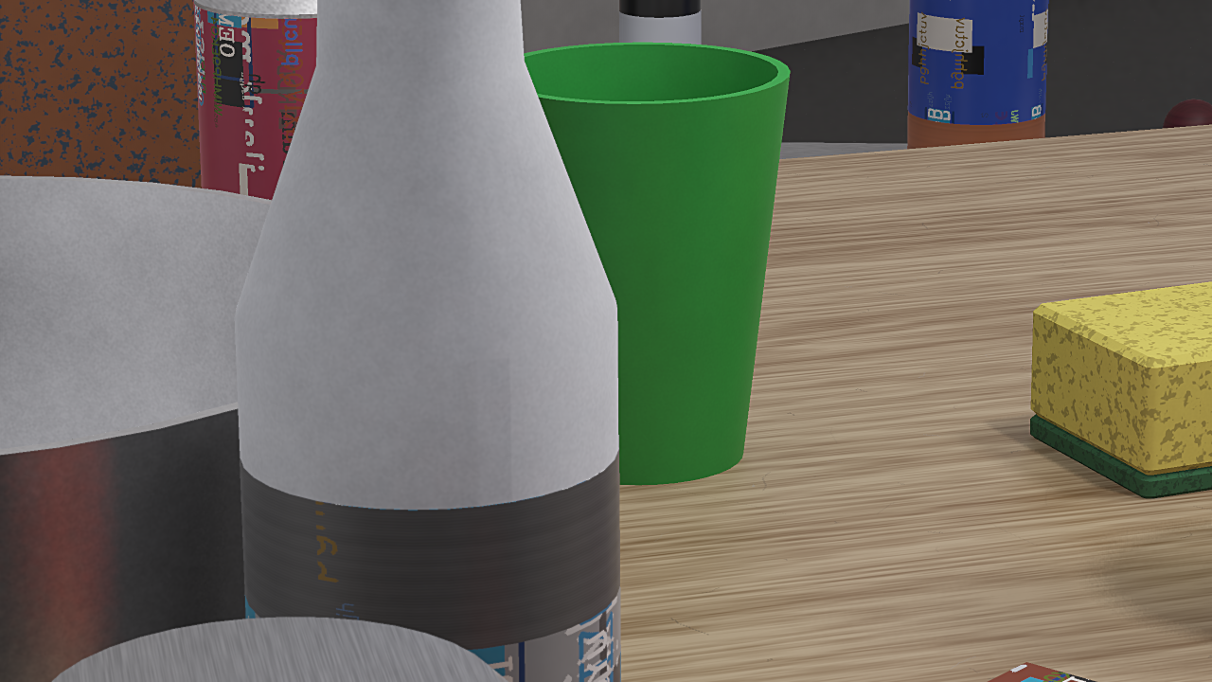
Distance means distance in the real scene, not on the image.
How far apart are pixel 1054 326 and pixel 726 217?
9.9 cm

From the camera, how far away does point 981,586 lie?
818 mm

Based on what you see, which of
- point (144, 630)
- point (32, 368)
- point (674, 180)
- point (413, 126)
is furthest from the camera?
point (674, 180)

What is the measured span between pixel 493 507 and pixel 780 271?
58.1cm

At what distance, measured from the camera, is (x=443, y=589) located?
1.720 ft

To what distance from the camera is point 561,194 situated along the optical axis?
1.741ft

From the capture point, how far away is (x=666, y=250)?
34.20 inches

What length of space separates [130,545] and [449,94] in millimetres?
100

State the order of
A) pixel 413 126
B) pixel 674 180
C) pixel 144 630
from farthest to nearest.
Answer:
1. pixel 674 180
2. pixel 144 630
3. pixel 413 126

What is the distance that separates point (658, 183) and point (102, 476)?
324mm

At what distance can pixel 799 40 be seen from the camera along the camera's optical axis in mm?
5021

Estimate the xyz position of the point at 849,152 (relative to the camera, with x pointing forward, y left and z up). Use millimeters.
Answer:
(2292, -161, 125)

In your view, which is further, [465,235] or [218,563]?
[218,563]

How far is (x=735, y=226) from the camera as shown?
0.876m

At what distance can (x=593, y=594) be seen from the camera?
0.540 m

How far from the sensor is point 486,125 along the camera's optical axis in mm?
520

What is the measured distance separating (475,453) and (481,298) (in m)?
0.023

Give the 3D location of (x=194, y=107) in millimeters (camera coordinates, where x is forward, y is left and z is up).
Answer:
(3786, 450, 255)

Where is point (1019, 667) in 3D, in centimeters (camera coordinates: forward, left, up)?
(70.3, -8.4, -6.6)

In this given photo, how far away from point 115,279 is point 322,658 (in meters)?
0.300

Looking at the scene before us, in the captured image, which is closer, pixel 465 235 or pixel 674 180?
pixel 465 235

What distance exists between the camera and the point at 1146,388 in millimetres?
870

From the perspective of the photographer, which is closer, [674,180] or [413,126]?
[413,126]
